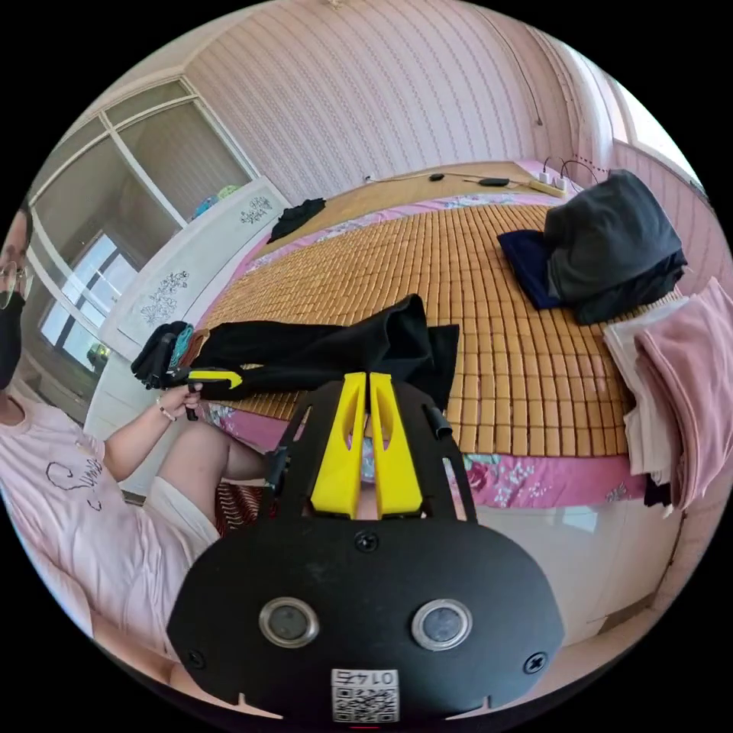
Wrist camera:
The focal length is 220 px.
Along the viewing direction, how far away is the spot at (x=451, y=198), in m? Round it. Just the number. 0.68
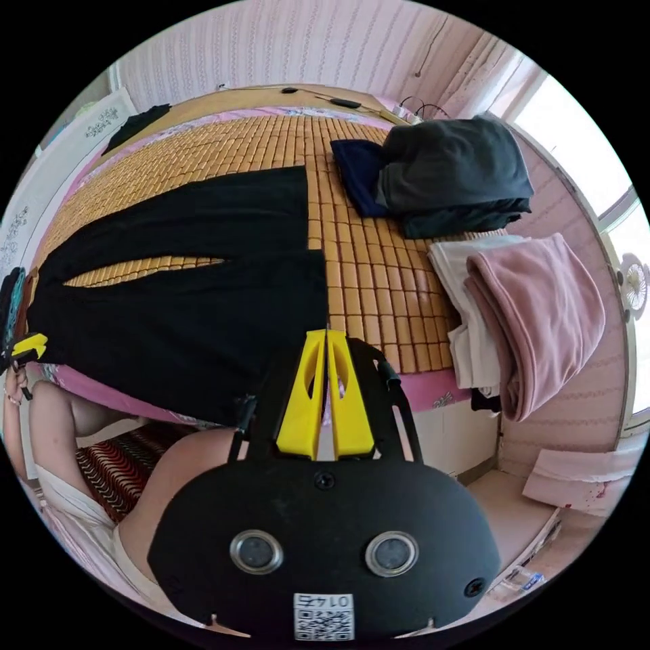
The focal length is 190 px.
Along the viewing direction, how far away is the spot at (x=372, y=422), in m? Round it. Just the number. 0.07
